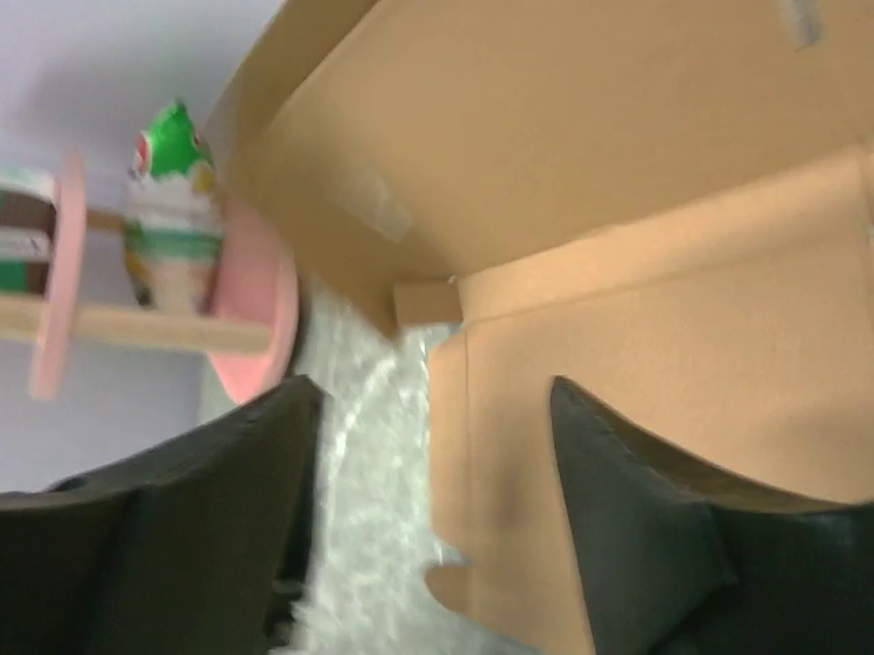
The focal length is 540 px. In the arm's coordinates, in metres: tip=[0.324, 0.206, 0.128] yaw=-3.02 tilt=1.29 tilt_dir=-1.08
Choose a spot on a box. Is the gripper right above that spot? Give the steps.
Box: at (642, 228)
Going straight down, the gripper lands at: (663, 410)
Error right in the image: about -0.002 m
Error up in the image: about 0.080 m
Image right, in the arm's axes = (cos(yaw), sin(yaw)) = (cos(-3.02), sin(-3.02)) = (-0.993, -0.121)
Image up, in the arm's axes = (-sin(yaw), cos(yaw)) = (0.121, -0.993)
Move = error right * image right + error up * image up = -0.002 * (-0.993, -0.121) + 0.080 * (0.121, -0.993) = (0.012, -0.079) m
New position = tip + move = (0.324, 0.206) + (0.012, -0.079) = (0.336, 0.127) m
Length of the move = sqrt(0.012^2 + (-0.079)^2) = 0.080 m
Lined up (within 0.02 m)? 0.080 >= 0.02, so no
